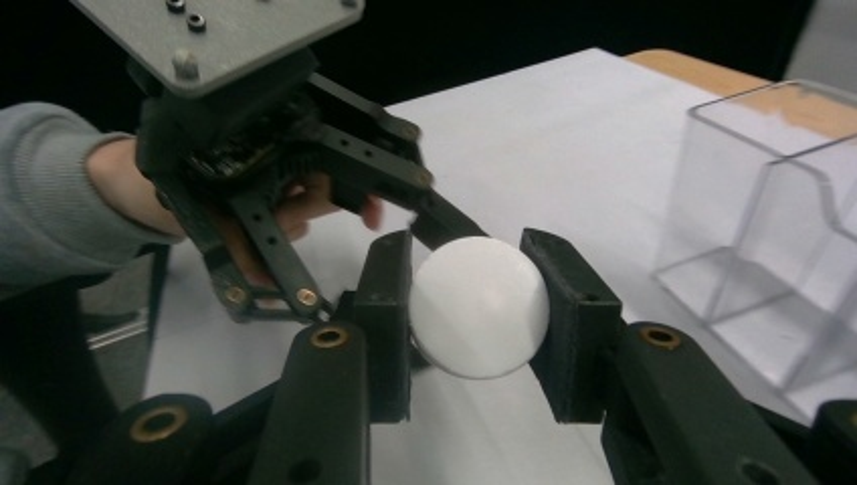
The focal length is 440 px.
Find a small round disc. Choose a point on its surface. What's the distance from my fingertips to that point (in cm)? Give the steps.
Where the fingertips would meet: pixel (462, 267), depth ~ 11.2 cm
Small round disc: pixel (480, 312), depth ~ 8.4 cm
Forward = object depth - fingertip depth = 8.4 - 11.2 = -2.8 cm
Right of the fingertips ~ 0.1 cm
Down from the fingertips ~ 0.7 cm
Straight-line distance = sqrt(forward**2 + right**2 + down**2) = sqrt((-2.8)**2 + 0.1**2 + 0.7**2) = 2.9 cm
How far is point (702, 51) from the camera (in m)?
1.060
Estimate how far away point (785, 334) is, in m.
0.177
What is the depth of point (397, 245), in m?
0.096
